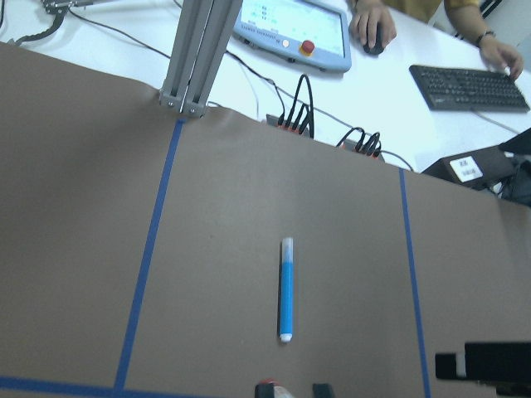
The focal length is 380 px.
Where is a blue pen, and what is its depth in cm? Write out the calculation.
Position in the image: (286, 273)
Edges: (285, 342), (288, 237)
Apparent size = √((288 − 285)² + (342 − 237)²) = 105 px
True size ≈ 13.9 cm
Distance = focal length × true size / apparent size = 380 × 13.9 / 105 = 50.3 cm
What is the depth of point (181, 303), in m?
0.45
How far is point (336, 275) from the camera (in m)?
0.55
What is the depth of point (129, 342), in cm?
41.3
